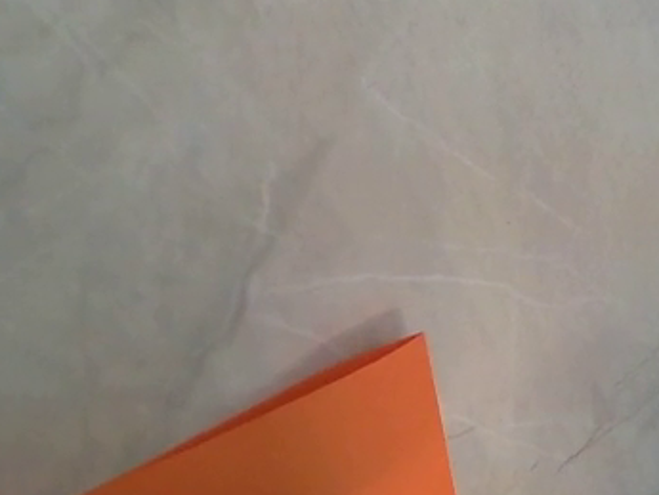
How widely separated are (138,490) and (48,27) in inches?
2.07

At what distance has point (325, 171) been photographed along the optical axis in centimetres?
10.8

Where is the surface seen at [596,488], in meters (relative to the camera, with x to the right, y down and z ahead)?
(0.061, 0.054, 0.163)

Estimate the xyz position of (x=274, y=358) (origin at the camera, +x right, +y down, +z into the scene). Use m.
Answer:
(-0.008, 0.015, 0.102)

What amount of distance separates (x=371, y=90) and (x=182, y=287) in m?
0.043

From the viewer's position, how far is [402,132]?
119 mm

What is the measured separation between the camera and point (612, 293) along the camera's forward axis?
165mm

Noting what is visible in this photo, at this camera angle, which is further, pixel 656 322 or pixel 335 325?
pixel 656 322

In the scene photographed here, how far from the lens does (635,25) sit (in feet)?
0.554

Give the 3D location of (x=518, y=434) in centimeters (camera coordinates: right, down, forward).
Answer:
(3.7, 3.6, 14.2)

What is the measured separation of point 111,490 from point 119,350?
0.053 feet

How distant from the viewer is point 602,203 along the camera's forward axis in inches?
6.36

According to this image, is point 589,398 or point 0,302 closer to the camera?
point 0,302

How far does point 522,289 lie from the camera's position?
0.142 meters

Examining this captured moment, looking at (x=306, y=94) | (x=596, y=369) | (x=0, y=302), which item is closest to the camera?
(x=0, y=302)

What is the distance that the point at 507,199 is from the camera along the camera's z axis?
0.452ft

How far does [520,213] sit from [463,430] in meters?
0.042

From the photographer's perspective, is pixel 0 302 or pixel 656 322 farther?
pixel 656 322

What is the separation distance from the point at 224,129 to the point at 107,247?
22 mm

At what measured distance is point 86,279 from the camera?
8.5cm

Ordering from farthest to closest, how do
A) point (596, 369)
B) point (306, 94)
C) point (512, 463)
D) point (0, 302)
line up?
point (596, 369) > point (512, 463) > point (306, 94) > point (0, 302)

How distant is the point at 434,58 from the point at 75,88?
0.201 feet

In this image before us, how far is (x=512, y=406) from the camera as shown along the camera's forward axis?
0.141 meters
